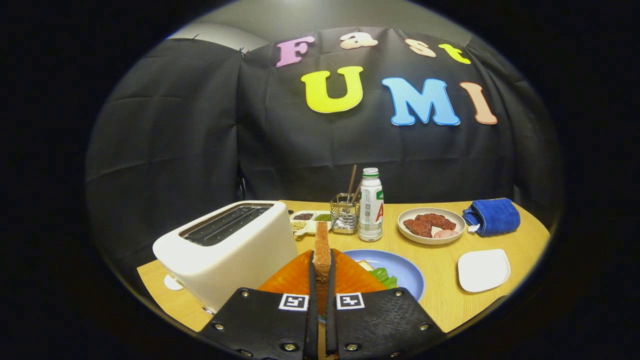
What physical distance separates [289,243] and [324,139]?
60.1 cm

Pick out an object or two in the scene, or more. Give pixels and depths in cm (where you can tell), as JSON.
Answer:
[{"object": "blue plate", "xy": [400, 265], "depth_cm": 24.6}, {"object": "bread slice", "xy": [322, 247]}, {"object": "greens", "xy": [384, 276], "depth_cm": 20.2}]

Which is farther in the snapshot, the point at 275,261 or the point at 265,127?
the point at 265,127

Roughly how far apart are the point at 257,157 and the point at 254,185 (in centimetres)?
19.2

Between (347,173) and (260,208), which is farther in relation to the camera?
(347,173)

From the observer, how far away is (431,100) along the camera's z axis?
536 millimetres

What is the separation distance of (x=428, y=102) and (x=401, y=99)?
141 millimetres

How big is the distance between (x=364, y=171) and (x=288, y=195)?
558mm

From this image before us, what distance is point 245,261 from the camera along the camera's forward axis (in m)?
0.136

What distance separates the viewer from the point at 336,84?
659 mm

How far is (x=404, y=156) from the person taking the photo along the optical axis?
65.0 cm

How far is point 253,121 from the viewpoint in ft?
2.624

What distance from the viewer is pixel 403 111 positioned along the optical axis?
23.84 inches

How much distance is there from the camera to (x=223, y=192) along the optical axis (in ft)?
2.589

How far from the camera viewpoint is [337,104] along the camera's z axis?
2.240 ft

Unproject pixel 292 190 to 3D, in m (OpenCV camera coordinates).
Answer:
(-0.167, 0.045, 0.835)

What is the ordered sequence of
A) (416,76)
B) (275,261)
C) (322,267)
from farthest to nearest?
(416,76)
(275,261)
(322,267)

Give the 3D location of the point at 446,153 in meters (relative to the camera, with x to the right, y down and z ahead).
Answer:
(0.565, -0.155, 0.577)
